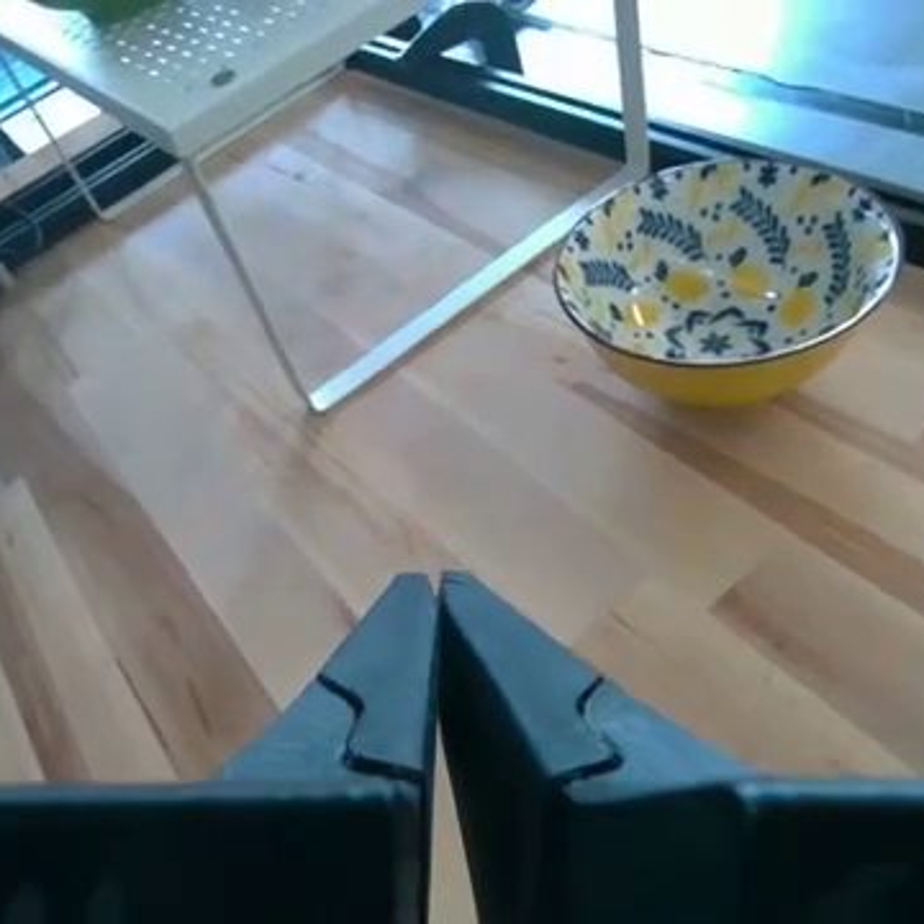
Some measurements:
**Question:** State the lateral offset of the bowl @ (725, 270) with respect to the gripper tips. Use centimeters. Positive means right.
**Answer:** +14.5

**Question:** How deep is the bowl @ (725, 270) relative to the fingertips, in the gripper's pointing direction in centimeters?
**Answer:** 26.8

